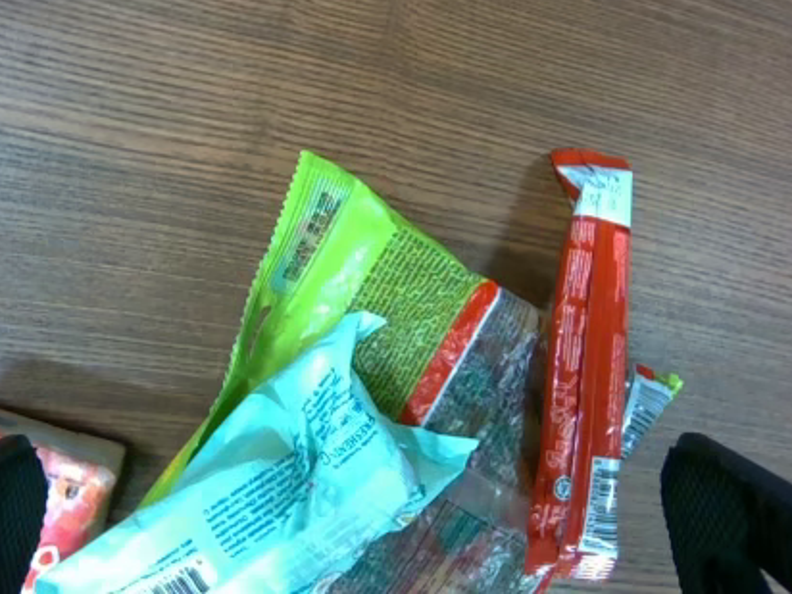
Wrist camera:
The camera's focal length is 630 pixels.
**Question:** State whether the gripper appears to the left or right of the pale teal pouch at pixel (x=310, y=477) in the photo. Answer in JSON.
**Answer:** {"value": "right"}

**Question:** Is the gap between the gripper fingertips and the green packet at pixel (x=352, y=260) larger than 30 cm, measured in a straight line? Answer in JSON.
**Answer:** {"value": false}

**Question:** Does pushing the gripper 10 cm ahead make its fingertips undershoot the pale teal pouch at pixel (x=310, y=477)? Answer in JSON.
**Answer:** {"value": false}

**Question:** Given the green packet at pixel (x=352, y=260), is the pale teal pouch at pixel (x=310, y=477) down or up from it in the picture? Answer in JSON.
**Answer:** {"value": "down"}

